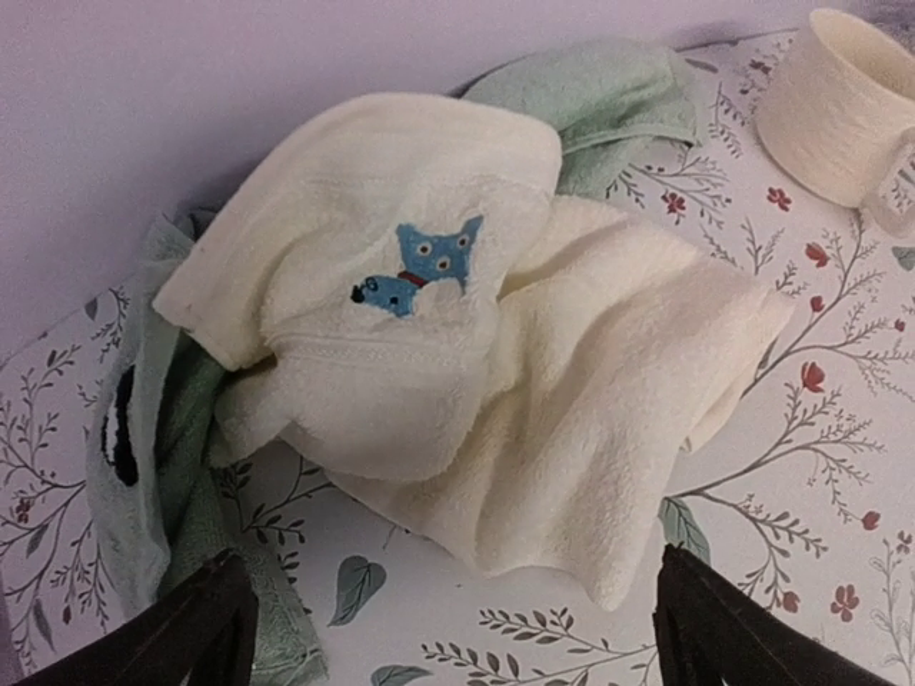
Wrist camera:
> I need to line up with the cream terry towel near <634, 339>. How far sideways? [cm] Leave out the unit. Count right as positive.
6.6
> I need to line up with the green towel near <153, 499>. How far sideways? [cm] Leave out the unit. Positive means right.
-10.2
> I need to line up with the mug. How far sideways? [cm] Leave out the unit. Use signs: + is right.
19.6
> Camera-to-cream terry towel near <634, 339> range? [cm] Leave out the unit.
17.2
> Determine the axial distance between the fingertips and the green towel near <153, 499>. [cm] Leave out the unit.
3.8
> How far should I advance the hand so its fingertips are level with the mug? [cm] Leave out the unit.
14.9
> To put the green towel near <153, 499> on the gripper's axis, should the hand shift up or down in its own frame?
down
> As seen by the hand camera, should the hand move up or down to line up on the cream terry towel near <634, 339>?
up
